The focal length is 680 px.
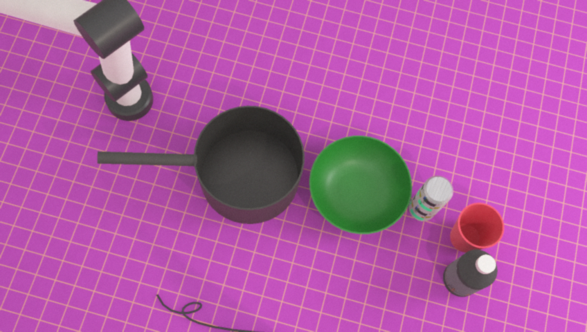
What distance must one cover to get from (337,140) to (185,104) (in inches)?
12.56

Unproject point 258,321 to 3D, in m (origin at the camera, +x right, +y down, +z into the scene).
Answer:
(-0.064, 0.285, 1.246)

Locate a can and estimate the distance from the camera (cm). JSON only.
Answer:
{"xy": [430, 198], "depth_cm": 119.9}

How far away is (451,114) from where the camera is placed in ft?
4.59

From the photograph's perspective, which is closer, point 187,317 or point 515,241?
point 187,317

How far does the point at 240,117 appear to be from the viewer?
1298 millimetres

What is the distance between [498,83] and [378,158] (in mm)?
320

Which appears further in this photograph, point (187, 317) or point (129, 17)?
point (187, 317)

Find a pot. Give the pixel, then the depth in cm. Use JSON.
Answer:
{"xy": [238, 163], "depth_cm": 133.8}

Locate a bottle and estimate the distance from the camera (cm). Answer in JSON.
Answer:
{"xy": [470, 273], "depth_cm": 116.9}

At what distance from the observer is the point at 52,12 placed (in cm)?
106.7

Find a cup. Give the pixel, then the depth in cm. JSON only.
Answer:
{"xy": [477, 227], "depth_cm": 131.2}

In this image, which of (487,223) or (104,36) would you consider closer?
(104,36)

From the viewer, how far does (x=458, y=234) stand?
1231 mm

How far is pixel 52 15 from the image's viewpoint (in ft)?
3.51

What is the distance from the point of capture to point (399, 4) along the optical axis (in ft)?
4.85

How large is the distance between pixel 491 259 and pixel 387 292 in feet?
0.71

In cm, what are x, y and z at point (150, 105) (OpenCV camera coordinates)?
(-28.5, -12.1, 135.7)

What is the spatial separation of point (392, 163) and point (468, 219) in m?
0.18

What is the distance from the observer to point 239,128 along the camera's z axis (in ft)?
4.40

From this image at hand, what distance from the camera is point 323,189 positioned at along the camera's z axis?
131.8 centimetres
